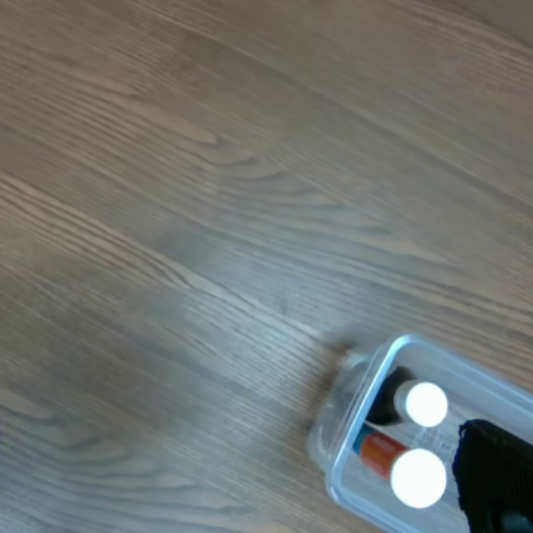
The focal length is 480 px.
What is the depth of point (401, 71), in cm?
48.2
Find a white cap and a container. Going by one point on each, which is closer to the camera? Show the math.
White cap: pixel (419, 473), depth ≈ 29.3 cm
Container: pixel (484, 399), depth ≈ 44.7 cm
Comparison: 29.3 < 44.7
Closer: white cap
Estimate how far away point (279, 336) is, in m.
0.432
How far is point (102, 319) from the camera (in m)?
0.416
